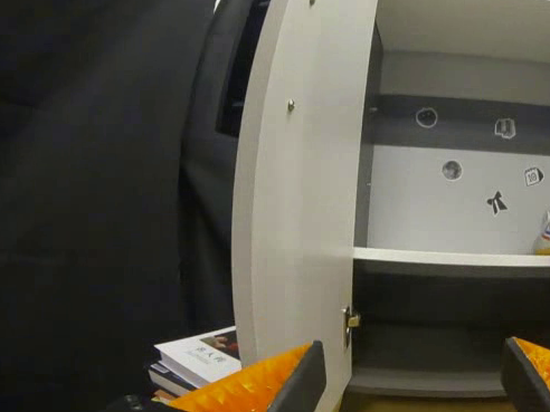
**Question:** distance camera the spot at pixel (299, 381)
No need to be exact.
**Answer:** 0.13 metres.

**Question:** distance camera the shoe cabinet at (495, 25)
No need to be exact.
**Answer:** 0.45 metres.

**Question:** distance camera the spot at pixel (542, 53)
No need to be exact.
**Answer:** 0.48 metres.

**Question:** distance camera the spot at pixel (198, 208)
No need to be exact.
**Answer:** 0.98 metres.

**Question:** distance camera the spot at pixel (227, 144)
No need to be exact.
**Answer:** 0.96 metres.

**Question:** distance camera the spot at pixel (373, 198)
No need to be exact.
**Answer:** 0.66 metres.

